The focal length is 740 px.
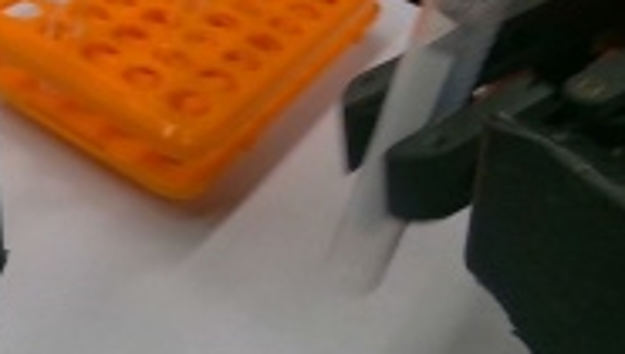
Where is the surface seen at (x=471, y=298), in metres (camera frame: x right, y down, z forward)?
(0.064, 0.051, 0.329)

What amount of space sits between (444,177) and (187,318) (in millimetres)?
139

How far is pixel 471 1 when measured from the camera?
0.153m

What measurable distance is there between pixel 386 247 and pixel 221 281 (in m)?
0.122

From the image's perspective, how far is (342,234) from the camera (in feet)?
0.593

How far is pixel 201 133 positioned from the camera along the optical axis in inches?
10.89

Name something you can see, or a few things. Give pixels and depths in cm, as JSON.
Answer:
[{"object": "orange rack", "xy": [190, 52], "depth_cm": 31.6}]

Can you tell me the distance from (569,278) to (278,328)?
20.4cm

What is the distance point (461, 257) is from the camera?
34.6 centimetres

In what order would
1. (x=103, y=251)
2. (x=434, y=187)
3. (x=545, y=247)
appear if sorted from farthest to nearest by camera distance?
(x=103, y=251)
(x=434, y=187)
(x=545, y=247)

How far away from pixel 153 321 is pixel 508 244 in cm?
19.1

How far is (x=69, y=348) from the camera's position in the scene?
0.800ft

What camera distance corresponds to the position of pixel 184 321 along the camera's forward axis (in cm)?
26.9

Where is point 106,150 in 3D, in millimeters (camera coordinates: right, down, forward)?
(-85, -11, 295)

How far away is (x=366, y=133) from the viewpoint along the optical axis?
183 mm

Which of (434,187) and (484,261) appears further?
(434,187)

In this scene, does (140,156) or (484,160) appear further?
(140,156)

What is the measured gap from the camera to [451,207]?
0.563 feet
